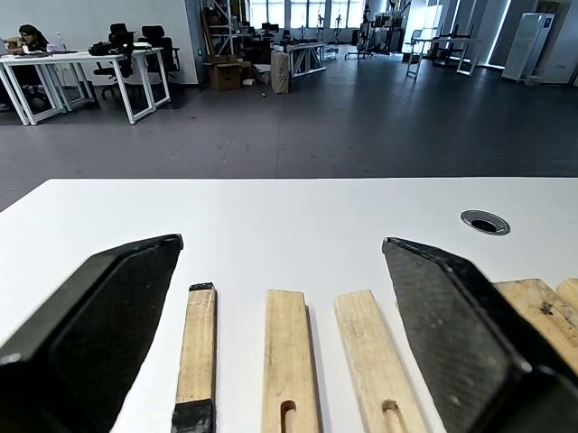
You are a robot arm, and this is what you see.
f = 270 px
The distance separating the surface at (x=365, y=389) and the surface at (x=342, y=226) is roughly 215 mm.
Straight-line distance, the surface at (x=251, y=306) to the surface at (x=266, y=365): 73 mm.
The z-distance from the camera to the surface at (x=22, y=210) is 393 mm.
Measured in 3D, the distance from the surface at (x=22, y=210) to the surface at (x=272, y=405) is 456 mm.
